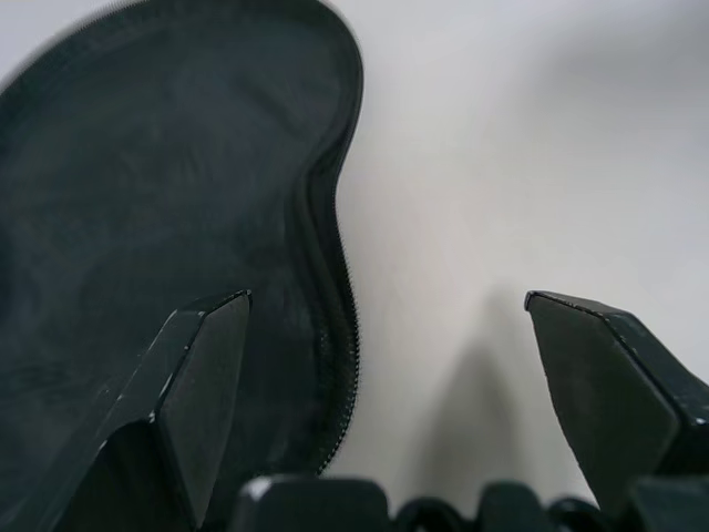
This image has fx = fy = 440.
Estimate depth: the surface at column 308, row 258. (in millimetres) No need to be exact.
Answer:
139 mm.
From this vantage point, how far off is the surface at column 361, row 380 in millimetres? No need to be exact.
Answer:
124 mm.
What's the depth of the surface at column 505, row 297 in this frame in millimetres? No need to be exact.
Answer:
133 mm.
If you stretched a string from the surface at column 242, row 308 straight to the surface at column 176, row 372, how long would it be in millimetres? No need to be exact.
Answer:
35 mm.
